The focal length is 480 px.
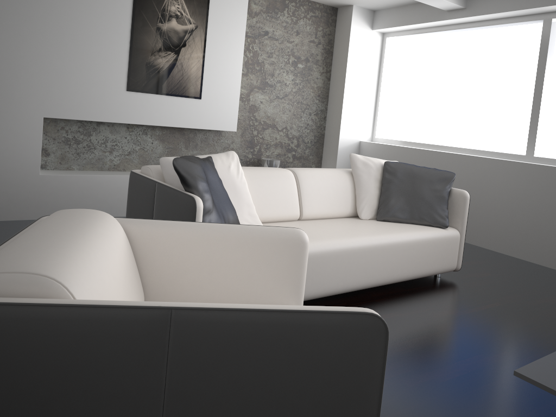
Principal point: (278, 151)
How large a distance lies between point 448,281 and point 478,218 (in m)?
1.46

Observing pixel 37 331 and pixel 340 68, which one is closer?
pixel 37 331

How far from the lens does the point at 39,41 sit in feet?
12.9

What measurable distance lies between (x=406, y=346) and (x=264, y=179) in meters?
1.33

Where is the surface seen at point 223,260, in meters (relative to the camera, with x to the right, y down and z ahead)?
(-0.19, 0.38, 1.66)

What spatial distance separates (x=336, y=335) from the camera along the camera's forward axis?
100 cm

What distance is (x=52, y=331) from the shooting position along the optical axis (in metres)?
0.90

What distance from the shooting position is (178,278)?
1.64m

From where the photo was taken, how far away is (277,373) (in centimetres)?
98

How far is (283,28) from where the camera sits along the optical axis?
5.58m

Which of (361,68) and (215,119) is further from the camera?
(361,68)

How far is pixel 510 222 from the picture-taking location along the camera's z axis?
441 cm

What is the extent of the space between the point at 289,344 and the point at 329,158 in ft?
16.6

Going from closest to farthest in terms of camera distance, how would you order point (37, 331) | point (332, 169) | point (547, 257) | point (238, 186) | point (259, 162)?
point (37, 331)
point (238, 186)
point (332, 169)
point (547, 257)
point (259, 162)

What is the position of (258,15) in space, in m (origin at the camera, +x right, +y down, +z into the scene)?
(-0.22, -1.52, 5.37)

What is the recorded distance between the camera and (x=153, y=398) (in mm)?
946

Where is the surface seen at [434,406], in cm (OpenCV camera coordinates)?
(61, 99, 185)

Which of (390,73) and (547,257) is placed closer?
(547,257)

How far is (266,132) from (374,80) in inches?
63.0

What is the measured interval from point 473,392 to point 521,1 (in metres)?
3.70

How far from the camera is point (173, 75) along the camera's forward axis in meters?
4.60

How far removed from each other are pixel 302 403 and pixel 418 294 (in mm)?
2332

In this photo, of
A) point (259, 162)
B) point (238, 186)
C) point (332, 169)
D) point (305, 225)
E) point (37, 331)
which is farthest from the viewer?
point (259, 162)
